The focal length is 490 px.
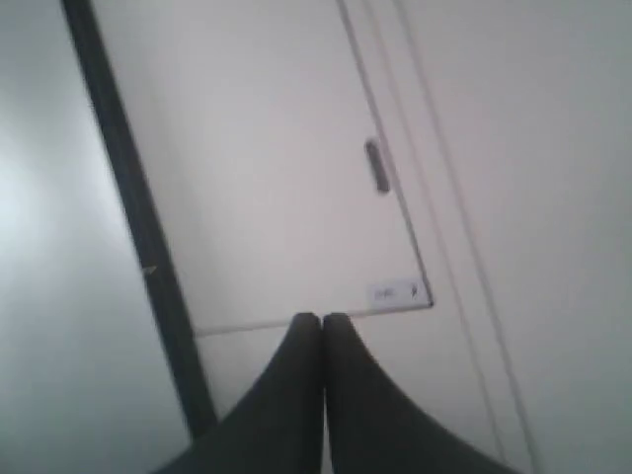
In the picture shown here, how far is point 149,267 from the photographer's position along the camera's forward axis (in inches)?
58.16

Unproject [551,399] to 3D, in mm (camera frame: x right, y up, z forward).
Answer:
(510, -397, 1060)

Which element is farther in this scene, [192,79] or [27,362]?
[27,362]

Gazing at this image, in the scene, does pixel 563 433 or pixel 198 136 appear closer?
pixel 563 433

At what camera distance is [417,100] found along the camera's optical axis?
3.666ft

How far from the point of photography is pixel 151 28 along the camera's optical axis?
1.447 meters

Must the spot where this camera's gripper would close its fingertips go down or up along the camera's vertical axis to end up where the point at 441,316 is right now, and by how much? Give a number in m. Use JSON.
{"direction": "down", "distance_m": 0.207}

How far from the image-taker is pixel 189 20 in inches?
54.43

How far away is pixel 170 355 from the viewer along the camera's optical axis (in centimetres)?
148.8

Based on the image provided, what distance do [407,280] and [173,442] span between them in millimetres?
968

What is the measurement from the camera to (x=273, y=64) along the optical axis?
1276 millimetres

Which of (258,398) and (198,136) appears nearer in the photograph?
(258,398)

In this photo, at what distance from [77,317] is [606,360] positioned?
1537mm

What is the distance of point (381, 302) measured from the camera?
1.222 meters

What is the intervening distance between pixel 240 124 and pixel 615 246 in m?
0.935

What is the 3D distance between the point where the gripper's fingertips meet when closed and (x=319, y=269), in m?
1.173

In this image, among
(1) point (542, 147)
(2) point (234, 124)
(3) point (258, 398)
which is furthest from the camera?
(2) point (234, 124)

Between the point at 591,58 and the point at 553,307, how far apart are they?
1.668ft

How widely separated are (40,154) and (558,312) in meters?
1.572

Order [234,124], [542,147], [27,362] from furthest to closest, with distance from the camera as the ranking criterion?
[27,362], [234,124], [542,147]

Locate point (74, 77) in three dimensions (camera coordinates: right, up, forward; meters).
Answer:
(-0.749, 0.429, 1.529)

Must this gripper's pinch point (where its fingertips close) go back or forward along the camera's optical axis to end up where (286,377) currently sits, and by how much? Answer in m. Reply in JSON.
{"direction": "back", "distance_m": 0.036}

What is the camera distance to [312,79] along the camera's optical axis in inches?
48.40

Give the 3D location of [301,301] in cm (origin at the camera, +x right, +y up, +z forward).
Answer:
(-3.7, -23.6, 132.5)

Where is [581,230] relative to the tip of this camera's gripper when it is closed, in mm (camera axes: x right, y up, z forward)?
(541, 1, 878)

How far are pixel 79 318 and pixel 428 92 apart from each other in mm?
1334

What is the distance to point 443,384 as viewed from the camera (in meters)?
1.171
